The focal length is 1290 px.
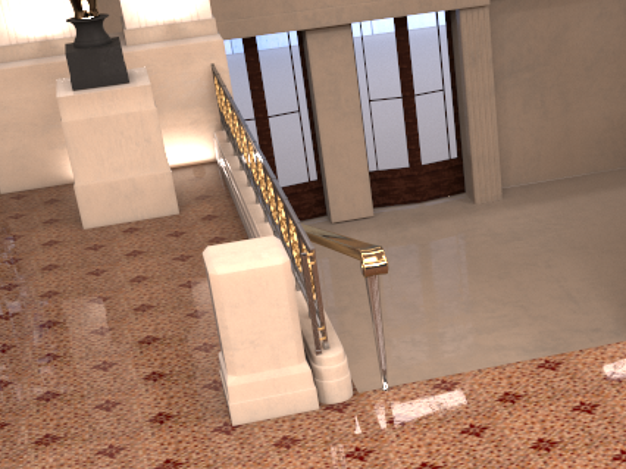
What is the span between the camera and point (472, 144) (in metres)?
18.7

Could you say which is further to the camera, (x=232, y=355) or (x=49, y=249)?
(x=49, y=249)

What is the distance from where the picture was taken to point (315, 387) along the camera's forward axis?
6522mm

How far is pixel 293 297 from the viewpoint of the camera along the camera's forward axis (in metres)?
6.41

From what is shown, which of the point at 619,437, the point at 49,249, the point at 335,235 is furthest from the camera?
the point at 49,249

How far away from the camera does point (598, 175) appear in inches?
773

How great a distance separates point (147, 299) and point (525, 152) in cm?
1205

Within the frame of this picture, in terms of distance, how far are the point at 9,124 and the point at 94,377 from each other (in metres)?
4.16

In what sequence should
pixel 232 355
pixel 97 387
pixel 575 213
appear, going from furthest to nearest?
pixel 575 213, pixel 97 387, pixel 232 355

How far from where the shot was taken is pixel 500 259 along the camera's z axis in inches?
661

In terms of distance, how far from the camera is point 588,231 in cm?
1736

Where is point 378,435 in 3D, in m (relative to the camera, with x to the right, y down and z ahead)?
(0.31, 0.96, 6.19)

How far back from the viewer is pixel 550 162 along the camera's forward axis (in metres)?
19.6

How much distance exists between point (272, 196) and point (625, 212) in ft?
36.2

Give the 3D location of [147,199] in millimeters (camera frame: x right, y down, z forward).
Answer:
(-1199, -238, 9925)

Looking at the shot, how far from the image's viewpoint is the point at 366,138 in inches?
749

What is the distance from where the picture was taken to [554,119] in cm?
1946

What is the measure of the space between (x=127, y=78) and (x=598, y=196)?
10.4 metres

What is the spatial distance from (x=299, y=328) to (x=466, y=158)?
42.5 ft

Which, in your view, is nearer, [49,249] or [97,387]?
[97,387]

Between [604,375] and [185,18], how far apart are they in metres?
5.87

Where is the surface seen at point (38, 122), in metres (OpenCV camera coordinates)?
(-2.16, -0.85, 10.98)
